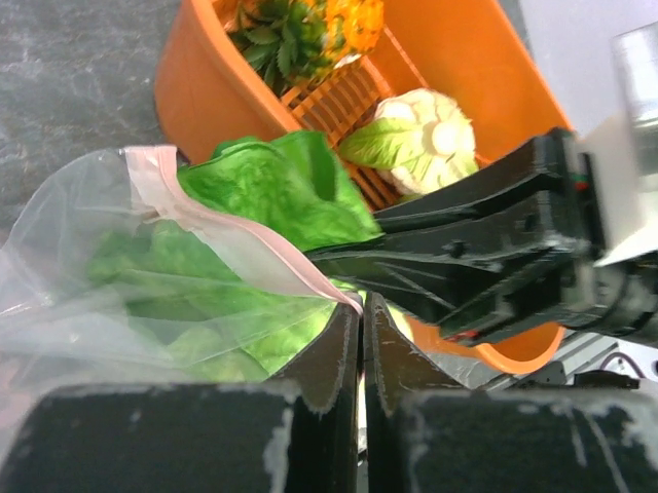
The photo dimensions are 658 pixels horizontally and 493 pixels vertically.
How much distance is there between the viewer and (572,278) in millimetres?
157

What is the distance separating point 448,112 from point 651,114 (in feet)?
1.07

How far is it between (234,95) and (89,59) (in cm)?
17.4

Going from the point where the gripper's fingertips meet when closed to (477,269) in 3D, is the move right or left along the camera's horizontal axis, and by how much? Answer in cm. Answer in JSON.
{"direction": "right", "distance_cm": 5.7}

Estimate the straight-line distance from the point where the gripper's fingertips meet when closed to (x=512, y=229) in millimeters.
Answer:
67

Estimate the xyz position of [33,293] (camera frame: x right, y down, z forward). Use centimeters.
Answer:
(-19.4, 3.1, 30.9)

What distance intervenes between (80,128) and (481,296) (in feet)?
1.01

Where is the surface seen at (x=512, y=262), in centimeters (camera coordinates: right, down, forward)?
(7.5, 0.6, 17.4)

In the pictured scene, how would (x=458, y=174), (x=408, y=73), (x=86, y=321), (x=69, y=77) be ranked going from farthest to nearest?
1. (x=408, y=73)
2. (x=458, y=174)
3. (x=69, y=77)
4. (x=86, y=321)

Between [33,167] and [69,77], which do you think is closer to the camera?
[33,167]

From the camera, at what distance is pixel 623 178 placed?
0.485 feet

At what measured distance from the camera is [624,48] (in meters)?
0.13

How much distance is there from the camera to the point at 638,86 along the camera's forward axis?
123 millimetres

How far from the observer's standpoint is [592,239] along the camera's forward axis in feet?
0.51

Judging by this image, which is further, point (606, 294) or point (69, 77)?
point (69, 77)

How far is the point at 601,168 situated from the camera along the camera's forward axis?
161mm

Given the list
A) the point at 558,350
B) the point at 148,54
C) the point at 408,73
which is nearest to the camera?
the point at 148,54

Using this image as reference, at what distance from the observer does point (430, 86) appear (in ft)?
1.55

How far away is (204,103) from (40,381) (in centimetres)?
20.8

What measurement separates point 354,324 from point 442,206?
97mm

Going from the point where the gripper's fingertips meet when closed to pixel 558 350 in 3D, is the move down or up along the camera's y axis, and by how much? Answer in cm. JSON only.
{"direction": "down", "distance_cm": 13.4}

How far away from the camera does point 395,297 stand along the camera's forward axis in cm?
22.9

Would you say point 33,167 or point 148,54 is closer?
point 33,167

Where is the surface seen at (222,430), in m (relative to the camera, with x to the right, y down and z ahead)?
(-0.008, 0.013, 0.032)

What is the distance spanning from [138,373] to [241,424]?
0.31 m

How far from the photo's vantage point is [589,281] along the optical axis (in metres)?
0.15

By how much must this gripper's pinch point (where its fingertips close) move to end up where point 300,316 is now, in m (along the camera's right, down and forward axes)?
(-0.023, 0.010, 0.034)
